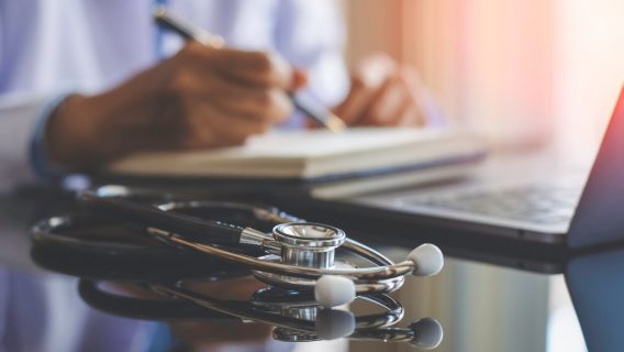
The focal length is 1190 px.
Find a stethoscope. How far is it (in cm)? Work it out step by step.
Pixel: (265, 250)
Opposite edges: (44, 220), (436, 273)
Span in the image = √((436 − 44)² + (273 − 220)²) = 396 px
Actual span ≈ 21.5 cm
Distance = focal length × actual span / span in the image = 1190 × 21.5 / 396 = 64.6 cm
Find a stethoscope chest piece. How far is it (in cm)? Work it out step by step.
Pixel: (303, 252)
Opposite edges: (256, 277), (344, 232)
Span in the image = √((344 − 256)² + (277 − 232)²) = 99 px
Actual span ≈ 5.3 cm
Distance = focal length × actual span / span in the image = 1190 × 5.3 / 99 = 63.7 cm
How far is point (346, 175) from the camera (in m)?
0.939
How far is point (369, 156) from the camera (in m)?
0.964
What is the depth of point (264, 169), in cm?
94.2
